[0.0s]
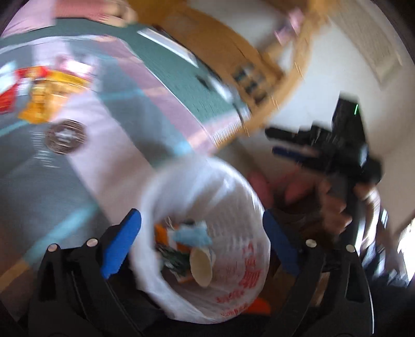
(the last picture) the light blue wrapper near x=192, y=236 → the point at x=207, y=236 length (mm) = 34
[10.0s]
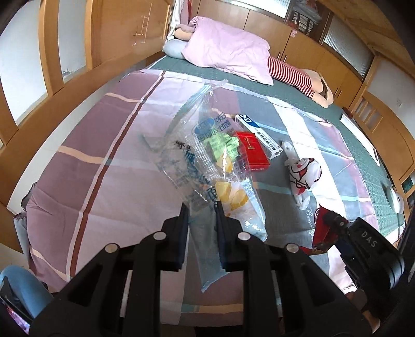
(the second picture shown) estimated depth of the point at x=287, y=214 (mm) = 246
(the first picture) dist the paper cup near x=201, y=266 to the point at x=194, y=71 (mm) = 1070
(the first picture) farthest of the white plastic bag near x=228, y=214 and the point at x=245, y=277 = white plastic bag near x=228, y=214
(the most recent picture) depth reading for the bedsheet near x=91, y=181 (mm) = 208
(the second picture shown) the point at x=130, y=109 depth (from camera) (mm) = 338
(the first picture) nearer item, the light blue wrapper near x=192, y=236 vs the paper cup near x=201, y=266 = paper cup
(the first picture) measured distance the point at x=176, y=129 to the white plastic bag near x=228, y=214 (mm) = 262
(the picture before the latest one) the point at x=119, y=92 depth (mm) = 347
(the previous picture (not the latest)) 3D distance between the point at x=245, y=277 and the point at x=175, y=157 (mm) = 304
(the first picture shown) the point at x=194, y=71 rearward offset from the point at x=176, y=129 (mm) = 508
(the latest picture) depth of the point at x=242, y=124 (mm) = 357
